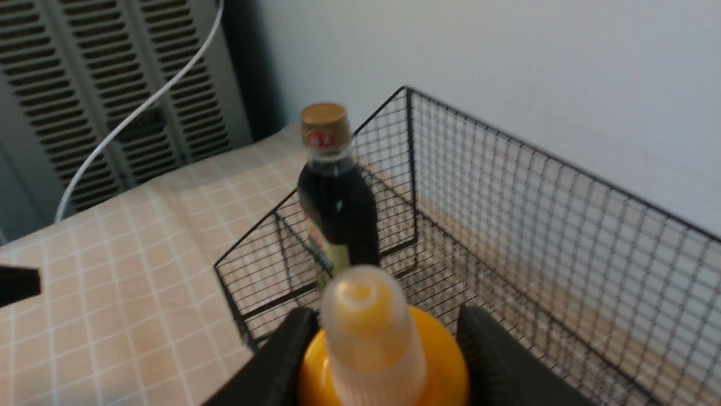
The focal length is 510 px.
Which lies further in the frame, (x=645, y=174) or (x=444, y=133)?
(x=444, y=133)

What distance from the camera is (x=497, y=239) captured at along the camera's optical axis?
59.9cm

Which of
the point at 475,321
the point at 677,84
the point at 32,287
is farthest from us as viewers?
the point at 32,287

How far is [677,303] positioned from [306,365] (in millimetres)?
444

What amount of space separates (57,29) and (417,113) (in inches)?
21.62

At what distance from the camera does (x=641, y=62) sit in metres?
0.387

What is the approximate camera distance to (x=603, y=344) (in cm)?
50.2

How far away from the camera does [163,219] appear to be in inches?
28.92

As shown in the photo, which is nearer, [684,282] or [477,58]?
[684,282]

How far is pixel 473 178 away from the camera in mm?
598

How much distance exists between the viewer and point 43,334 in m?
0.566

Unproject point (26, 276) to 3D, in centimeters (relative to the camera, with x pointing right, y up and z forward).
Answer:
(-32.4, -6.0, 48.2)

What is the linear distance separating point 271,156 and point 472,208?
384mm

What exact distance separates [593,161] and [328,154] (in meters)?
0.247

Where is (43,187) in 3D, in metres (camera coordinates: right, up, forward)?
(-0.533, 0.040, 0.833)

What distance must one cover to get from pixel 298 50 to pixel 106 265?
0.472m

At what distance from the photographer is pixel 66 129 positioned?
81.8 cm

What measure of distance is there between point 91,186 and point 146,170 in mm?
90

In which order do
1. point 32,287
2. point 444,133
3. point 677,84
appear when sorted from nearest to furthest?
point 677,84, point 32,287, point 444,133

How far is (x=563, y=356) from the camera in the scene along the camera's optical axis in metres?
0.505

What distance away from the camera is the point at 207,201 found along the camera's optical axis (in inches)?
30.22

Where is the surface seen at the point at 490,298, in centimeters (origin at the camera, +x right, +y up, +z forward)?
(13.1, -9.5, 56.4)

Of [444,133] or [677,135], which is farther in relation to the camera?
[444,133]
